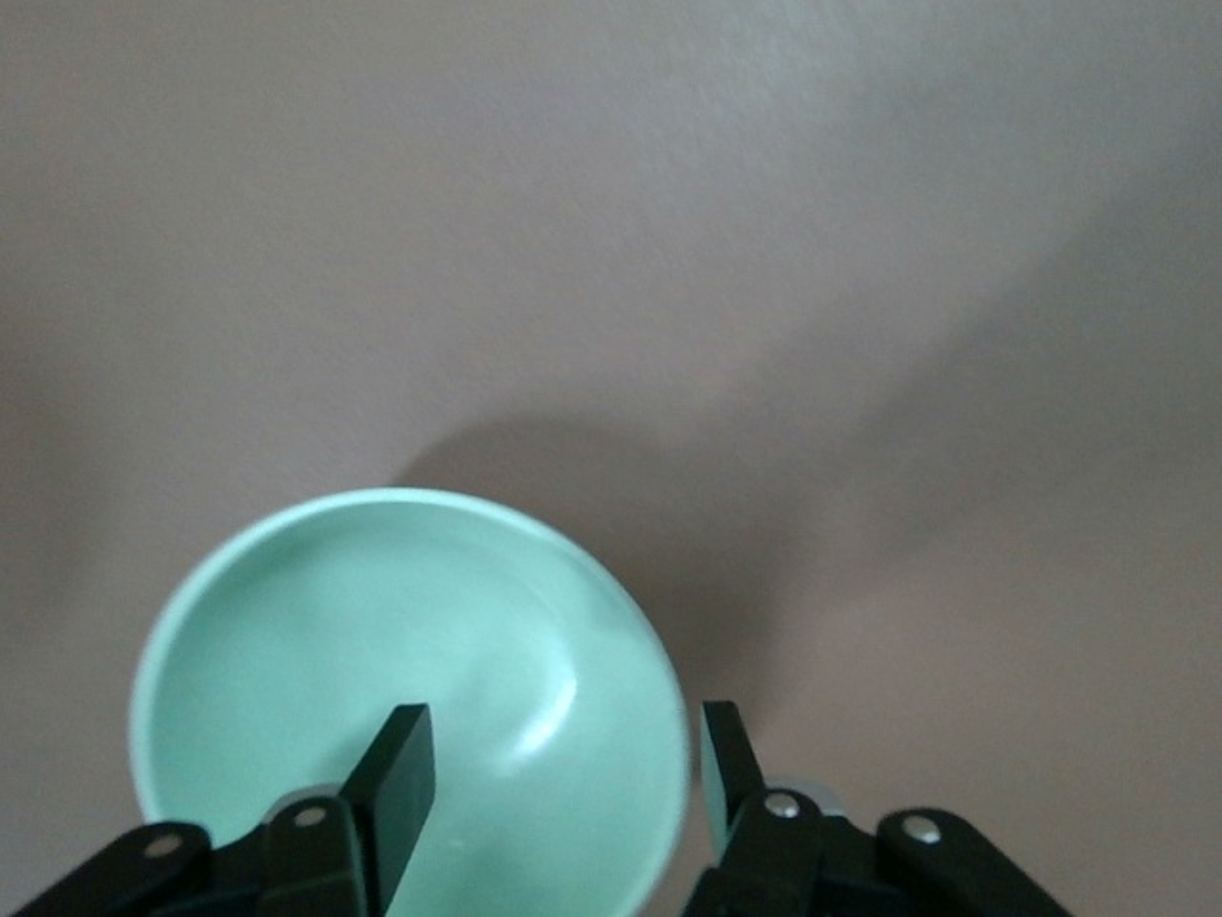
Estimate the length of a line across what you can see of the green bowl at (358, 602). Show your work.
Physical span ≈ 13.4 cm
Edge pixels: (169, 602), (684, 802)
Apparent span = √((684 - 169)² + (802 - 602)²) = 552 px
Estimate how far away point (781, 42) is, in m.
0.199
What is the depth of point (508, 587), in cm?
21.5
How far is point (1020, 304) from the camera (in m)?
0.206
